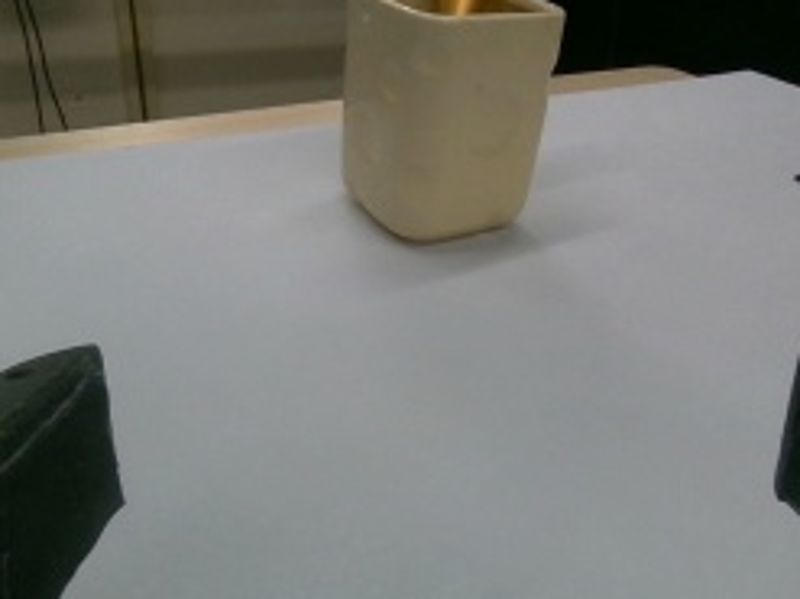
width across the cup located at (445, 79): 0.095m
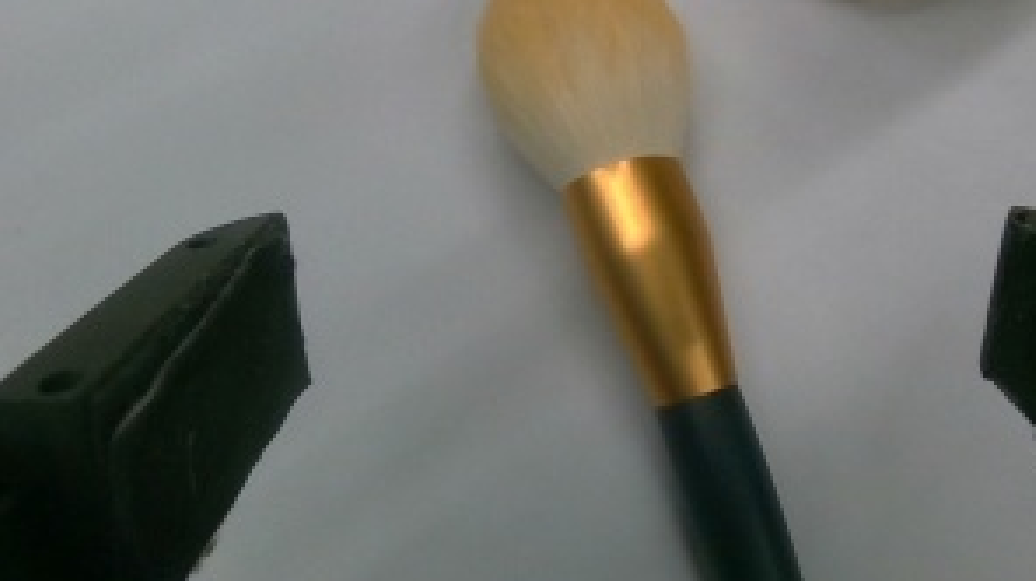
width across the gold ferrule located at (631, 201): 0.022m
